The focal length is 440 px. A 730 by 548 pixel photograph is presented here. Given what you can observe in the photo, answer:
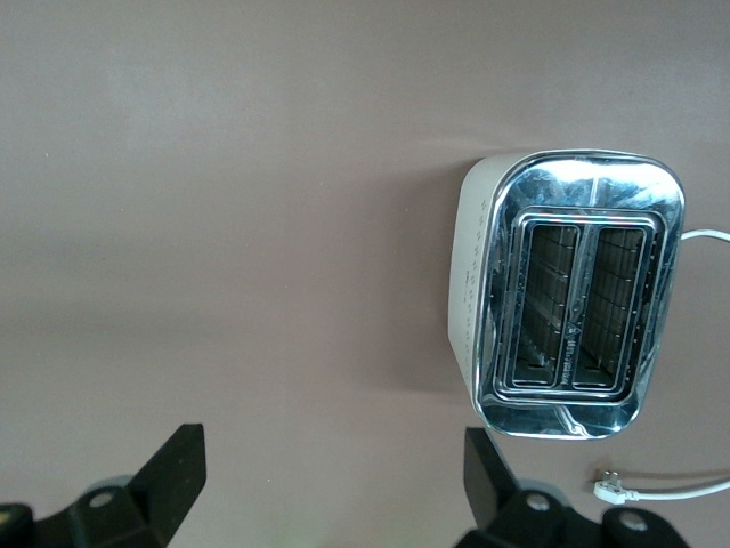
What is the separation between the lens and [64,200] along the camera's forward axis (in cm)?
52.7

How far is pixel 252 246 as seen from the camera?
0.535m

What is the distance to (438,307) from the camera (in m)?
0.548

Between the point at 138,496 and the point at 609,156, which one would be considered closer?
the point at 138,496

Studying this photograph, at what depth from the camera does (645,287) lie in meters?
0.355

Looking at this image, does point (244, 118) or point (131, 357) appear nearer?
point (244, 118)

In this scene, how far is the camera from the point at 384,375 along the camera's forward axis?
0.573 metres

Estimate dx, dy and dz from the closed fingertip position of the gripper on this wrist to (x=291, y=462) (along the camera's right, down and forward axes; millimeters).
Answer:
(-95, 199, 446)

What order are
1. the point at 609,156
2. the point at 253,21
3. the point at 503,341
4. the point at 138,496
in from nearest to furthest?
the point at 138,496
the point at 609,156
the point at 503,341
the point at 253,21

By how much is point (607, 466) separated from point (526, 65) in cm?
52.7

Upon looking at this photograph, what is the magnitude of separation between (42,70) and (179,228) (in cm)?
22.6

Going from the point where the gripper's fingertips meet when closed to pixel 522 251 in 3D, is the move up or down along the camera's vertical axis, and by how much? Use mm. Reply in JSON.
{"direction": "up", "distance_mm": 79}

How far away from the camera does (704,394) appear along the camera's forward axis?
0.567 metres

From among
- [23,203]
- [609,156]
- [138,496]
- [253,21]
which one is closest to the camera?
[138,496]

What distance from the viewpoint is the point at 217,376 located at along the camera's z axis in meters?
0.579

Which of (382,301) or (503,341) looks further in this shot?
(382,301)

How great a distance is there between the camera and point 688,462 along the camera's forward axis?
59.2 centimetres

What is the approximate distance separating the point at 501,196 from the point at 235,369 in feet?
1.334

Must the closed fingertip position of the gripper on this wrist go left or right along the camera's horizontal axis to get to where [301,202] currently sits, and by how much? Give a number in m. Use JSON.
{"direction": "left", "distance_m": 0.067}

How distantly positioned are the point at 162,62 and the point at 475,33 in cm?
34.6

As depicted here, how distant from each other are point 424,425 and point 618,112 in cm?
44.5

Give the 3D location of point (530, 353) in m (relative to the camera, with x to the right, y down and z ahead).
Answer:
(0.152, 0.072, 0.412)

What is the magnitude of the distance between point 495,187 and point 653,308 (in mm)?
164

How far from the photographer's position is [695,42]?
47.0 centimetres

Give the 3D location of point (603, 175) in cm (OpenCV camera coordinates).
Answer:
(17.8, -7.6, 33.2)

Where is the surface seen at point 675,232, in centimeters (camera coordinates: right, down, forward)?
(24.0, -3.4, 34.1)

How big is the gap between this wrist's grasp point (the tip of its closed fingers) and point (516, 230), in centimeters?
24.1
